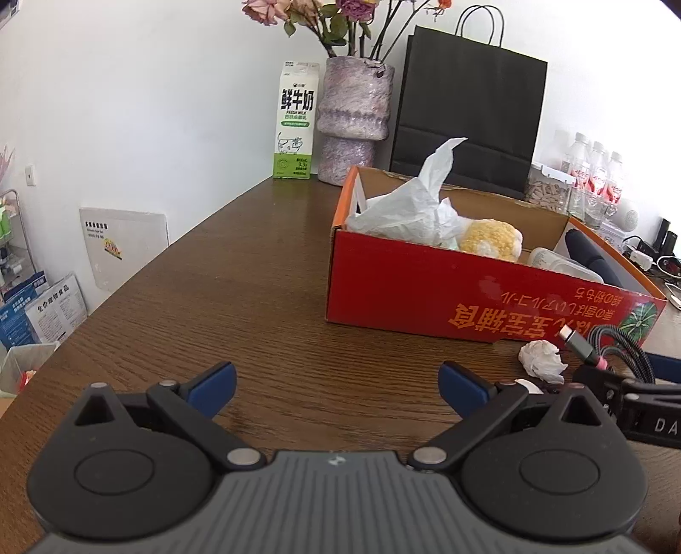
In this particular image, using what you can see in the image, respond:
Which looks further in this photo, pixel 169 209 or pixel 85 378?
pixel 169 209

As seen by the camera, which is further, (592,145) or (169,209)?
(169,209)

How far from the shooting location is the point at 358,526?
41mm

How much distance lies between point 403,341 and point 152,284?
0.215 meters

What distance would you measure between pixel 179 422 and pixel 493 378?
0.196 metres

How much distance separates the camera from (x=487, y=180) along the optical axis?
20.32 inches

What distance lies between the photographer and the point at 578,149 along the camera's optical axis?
498 mm

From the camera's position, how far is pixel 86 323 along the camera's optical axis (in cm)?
19.1

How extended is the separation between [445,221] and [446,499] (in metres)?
0.162

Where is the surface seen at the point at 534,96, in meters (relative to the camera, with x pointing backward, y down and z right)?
(-0.412, -0.335, 0.350)

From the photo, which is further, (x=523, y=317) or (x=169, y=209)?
(x=169, y=209)

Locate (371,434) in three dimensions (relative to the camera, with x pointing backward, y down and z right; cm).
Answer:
(-15.5, 7.9, 1.8)

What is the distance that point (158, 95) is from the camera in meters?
0.615

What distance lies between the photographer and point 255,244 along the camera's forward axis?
330 mm

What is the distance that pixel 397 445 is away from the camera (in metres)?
0.149

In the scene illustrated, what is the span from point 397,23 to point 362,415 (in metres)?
0.675

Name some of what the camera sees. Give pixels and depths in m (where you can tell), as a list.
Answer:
- black paper bag (468, 124): 0.478 m
- tissue (543, 360): 0.187 m
- milk carton (295, 124): 0.538 m
- cable (613, 349)

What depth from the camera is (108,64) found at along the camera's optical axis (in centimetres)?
56.4
